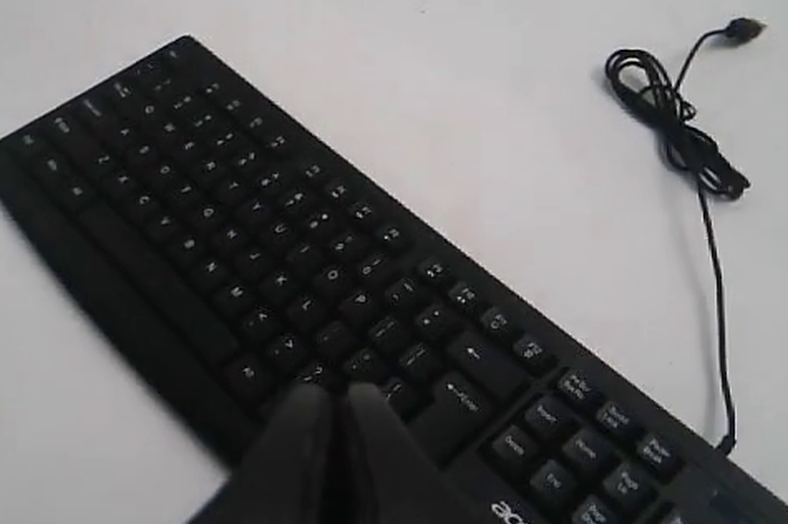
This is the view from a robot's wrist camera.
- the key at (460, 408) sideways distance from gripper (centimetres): 5.7 right
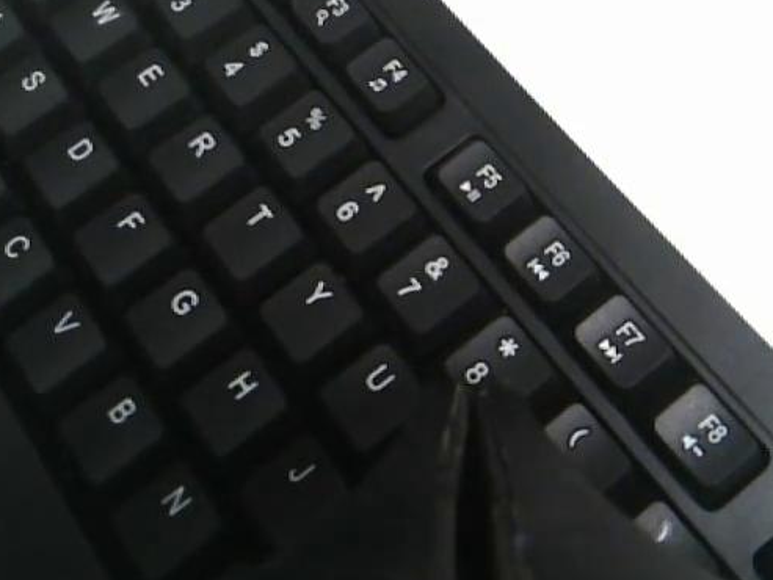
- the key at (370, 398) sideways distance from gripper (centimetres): 1.6 left
